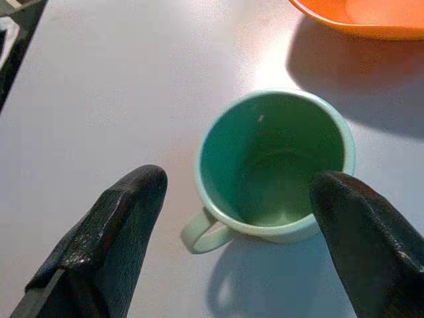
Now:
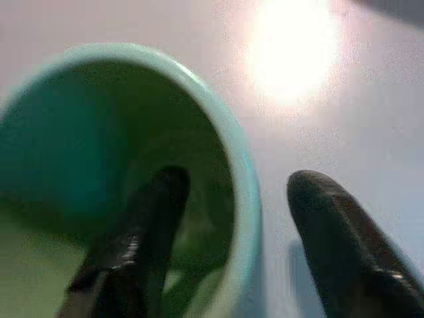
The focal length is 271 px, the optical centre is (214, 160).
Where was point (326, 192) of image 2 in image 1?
on the gripper
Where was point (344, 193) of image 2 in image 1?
on the gripper
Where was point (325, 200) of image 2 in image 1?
on the gripper
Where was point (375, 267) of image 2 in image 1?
on the gripper
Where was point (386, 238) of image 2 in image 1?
on the gripper
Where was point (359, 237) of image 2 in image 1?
on the gripper
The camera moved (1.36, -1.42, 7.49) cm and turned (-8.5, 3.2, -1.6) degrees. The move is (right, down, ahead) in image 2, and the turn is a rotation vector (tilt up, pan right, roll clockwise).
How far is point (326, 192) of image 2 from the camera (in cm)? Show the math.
Match in image 1: it moves with the camera, so can't triangulate
Estimated depth ≈ 7.7 cm
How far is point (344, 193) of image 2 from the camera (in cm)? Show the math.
Match in image 1: it moves with the camera, so can't triangulate
Estimated depth ≈ 7.7 cm
